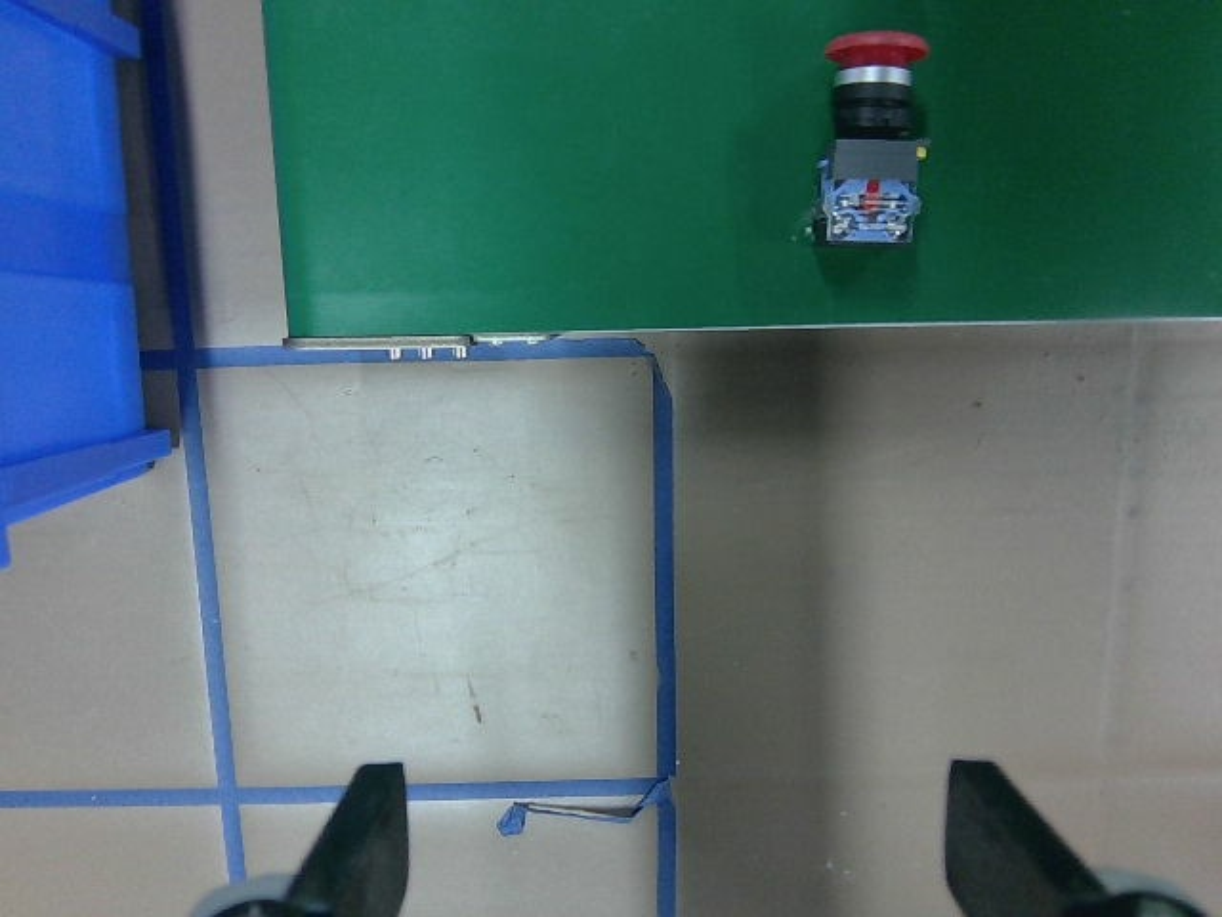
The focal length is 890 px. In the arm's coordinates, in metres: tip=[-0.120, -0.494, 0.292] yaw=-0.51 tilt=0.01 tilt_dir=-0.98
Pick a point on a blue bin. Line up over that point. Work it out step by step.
Blue bin: pixel (73, 438)
Where the gripper would land: (637, 503)
Error right in the image ≈ -0.247 m
Error up in the image ≈ 0.045 m
Image right, in the arm's axes = (cos(yaw), sin(yaw)) = (cos(-0.51), sin(-0.51)) = (0.873, -0.488)
Image up, in the arm's axes = (-sin(yaw), cos(yaw)) = (0.488, 0.873)
Move = error right × image right + error up × image up = -0.247 × (0.873, -0.488) + 0.045 × (0.488, 0.873) = (-0.194, 0.160) m
Goal = tip + move = (-0.120, -0.494) + (-0.194, 0.160) = (-0.314, -0.334) m
Length of the move = √((-0.194)² + 0.160²) = 0.251 m
Lined up before the move (within 0.02 m)? 0.251 ≥ 0.02, so no
